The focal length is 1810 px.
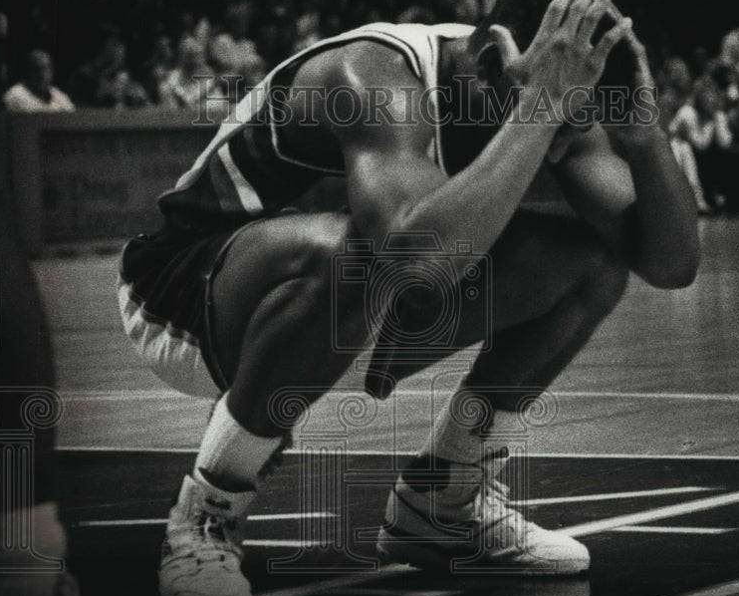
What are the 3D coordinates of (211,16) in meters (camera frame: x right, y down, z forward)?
(-0.75, -1.35, 8.69)

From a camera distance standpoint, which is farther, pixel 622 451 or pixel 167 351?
pixel 622 451

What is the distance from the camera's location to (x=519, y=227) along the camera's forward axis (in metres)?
3.12

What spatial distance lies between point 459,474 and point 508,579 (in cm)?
22

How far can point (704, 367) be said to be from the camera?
6.02 m

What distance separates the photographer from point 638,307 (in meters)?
7.98

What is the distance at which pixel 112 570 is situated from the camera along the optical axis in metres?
3.16

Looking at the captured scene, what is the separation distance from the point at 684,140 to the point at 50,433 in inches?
364

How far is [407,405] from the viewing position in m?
5.28

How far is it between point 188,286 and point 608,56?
0.85m

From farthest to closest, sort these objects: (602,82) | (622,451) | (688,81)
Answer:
(688,81)
(622,451)
(602,82)

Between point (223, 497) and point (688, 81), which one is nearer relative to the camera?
point (223, 497)

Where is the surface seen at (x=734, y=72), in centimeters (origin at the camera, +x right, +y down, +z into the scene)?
(199, -123, 984)

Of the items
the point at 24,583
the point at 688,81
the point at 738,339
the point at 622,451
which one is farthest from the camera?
the point at 688,81

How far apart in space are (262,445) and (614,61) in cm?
84

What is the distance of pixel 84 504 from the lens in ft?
12.3

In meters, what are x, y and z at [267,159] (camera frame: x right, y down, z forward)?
(-0.18, -0.24, 3.13)

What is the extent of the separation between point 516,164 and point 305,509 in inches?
49.4

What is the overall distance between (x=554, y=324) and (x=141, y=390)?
251 cm

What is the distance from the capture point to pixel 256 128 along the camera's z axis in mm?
3116

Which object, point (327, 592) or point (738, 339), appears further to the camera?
point (738, 339)

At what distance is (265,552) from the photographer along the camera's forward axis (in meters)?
3.30

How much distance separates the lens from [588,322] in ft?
10.5
